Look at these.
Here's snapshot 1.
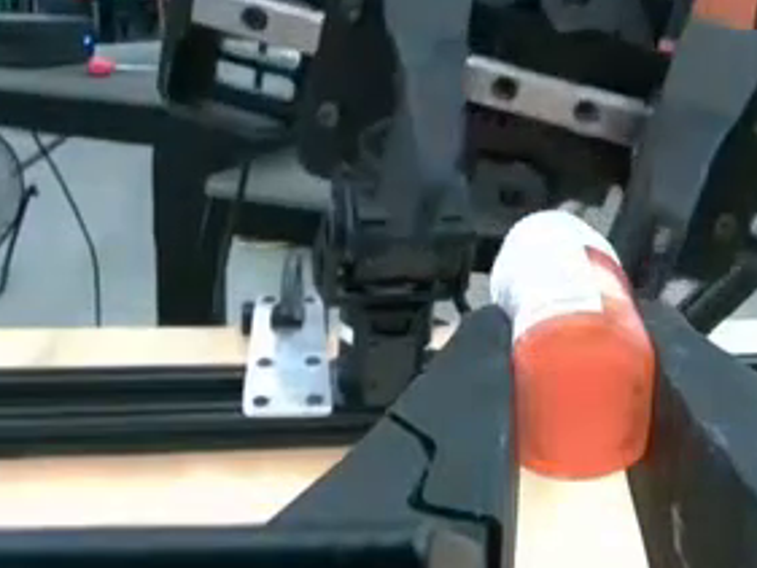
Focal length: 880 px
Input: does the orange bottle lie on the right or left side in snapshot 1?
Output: right
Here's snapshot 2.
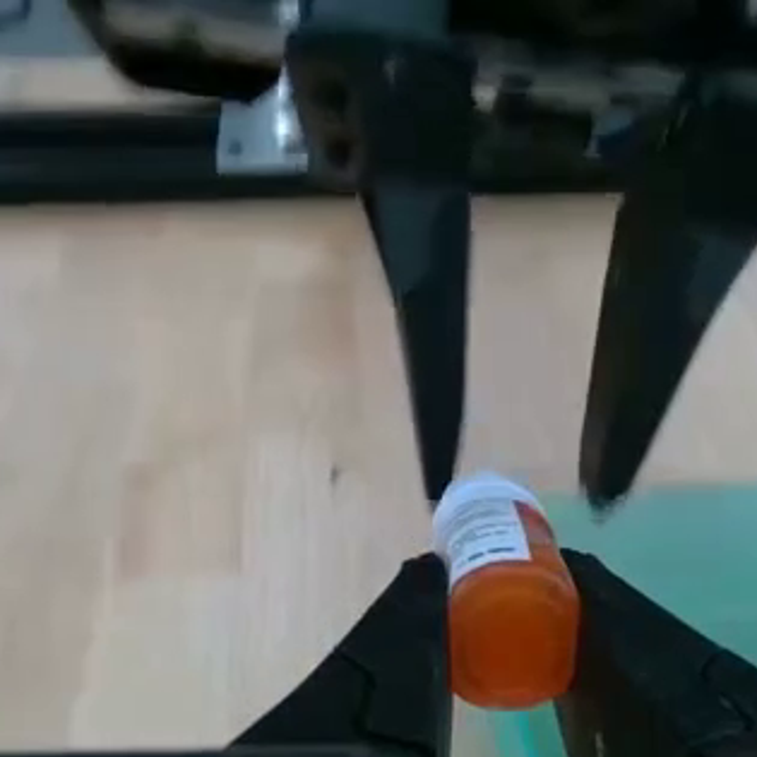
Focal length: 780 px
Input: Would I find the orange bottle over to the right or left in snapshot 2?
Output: right
